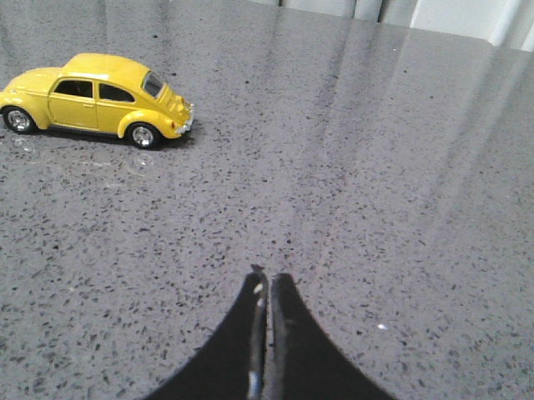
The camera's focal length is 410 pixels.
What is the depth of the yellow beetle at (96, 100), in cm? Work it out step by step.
Real size ~ 4.6 cm
Edge pixels: (93, 131), (103, 54)
Apparent size = sqrt((103 - 93)**2 + (131 - 54)**2) = 78 px
Depth = focal length * real size / apparent size = 410 * 4.6 / 78 = 24.2 cm
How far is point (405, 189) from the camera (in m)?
0.248
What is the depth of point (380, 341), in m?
0.160
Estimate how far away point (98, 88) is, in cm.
22.3
